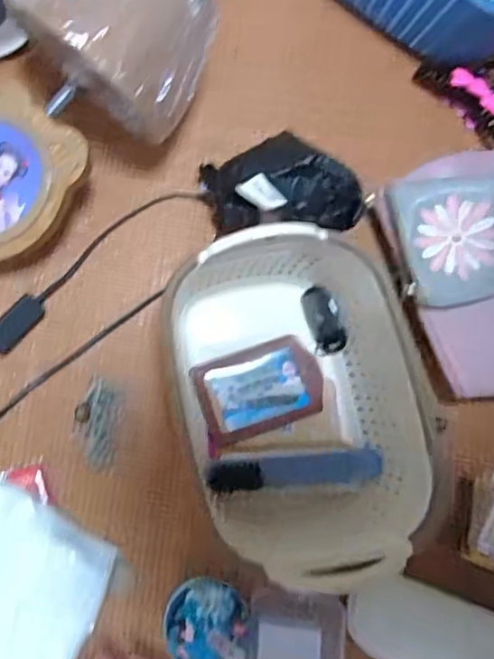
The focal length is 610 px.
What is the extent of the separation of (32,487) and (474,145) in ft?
1.72

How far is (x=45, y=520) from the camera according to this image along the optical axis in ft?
1.72

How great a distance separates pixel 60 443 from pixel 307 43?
47.1cm

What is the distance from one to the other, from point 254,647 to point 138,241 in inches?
13.55

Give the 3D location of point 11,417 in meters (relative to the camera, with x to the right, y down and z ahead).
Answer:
(-0.211, 0.076, 0.532)

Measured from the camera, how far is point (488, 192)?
1.850 ft

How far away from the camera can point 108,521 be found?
0.55 meters

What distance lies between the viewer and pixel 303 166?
1.850 feet

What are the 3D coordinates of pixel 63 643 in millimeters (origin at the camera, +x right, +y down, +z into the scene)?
(-155, 248, 528)

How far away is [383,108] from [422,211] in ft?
0.46

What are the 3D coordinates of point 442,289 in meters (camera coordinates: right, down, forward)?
(0.160, -0.041, 0.577)

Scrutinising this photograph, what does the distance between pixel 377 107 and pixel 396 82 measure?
0.109 feet

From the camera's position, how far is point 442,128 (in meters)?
0.64

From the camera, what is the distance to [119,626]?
538mm

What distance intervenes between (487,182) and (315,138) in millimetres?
164

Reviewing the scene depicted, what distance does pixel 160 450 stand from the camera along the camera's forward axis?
1.811 feet

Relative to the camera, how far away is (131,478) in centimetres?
54.9

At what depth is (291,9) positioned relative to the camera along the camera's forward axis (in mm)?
628
